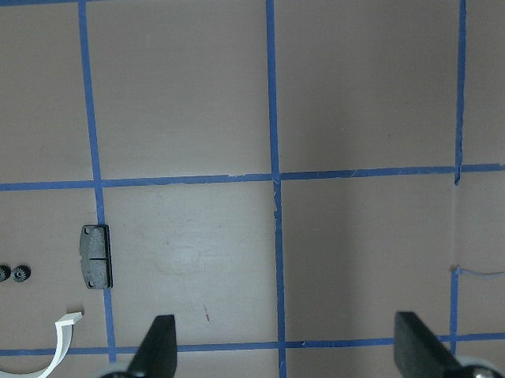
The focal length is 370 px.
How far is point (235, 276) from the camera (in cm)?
51.6
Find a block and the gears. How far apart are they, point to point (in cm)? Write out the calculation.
Block: pixel (97, 255), depth ≈ 50.3 cm
Gears: pixel (14, 272), depth ≈ 50.6 cm
Offset across the image ≈ 11.9 cm
Depth offset = 50.6 - 50.3 = 0.3 cm
Distance = sqrt(offset across the image^2 + depth offset^2) = sqrt(11.9^2 + 0.3^2) = 11.9 cm
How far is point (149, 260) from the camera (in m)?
0.51
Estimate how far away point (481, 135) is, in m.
0.48
